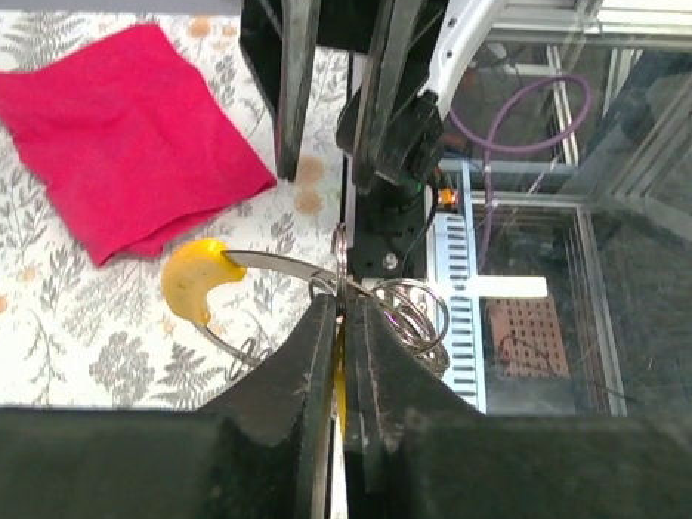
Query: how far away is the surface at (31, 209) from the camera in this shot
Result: approx. 58.7 cm
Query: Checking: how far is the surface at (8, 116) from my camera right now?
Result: approx. 61.3 cm
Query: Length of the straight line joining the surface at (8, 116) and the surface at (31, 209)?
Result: approx. 11.4 cm
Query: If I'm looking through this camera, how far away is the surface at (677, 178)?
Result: approx. 61.0 cm
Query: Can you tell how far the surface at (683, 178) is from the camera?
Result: approx. 61.0 cm
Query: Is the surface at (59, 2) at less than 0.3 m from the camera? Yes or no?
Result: no
